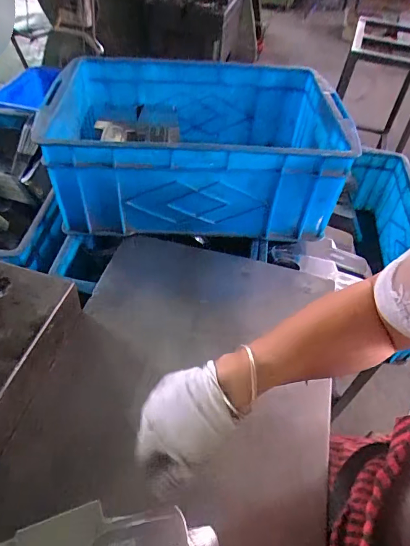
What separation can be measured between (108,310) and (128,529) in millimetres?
269

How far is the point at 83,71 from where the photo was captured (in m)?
0.687

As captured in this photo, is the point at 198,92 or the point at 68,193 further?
the point at 198,92

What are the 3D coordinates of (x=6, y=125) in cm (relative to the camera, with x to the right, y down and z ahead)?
(-46.2, -34.3, 88.4)

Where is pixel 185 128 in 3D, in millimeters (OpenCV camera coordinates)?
(-41, -301, 793)

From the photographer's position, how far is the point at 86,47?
1440 millimetres

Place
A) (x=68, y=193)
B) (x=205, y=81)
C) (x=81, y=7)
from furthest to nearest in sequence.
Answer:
(x=81, y=7) → (x=205, y=81) → (x=68, y=193)

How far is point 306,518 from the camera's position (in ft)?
1.309

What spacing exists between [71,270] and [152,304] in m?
0.152

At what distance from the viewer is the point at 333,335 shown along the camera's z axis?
0.349 m

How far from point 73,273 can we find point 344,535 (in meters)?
0.480

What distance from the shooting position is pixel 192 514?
0.380m

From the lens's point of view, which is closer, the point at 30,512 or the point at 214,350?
the point at 30,512

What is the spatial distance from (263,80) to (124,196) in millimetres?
372

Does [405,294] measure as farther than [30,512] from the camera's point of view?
No

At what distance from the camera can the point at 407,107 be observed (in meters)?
1.853

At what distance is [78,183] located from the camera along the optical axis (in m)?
0.552

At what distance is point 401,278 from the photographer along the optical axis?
0.322 m

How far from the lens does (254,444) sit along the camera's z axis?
42.5 cm

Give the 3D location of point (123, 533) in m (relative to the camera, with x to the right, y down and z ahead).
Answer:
(-0.069, 0.219, 0.320)

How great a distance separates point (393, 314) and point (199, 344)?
257 millimetres

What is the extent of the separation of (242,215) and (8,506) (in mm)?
476

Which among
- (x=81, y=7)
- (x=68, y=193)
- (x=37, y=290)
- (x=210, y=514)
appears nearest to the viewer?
(x=210, y=514)
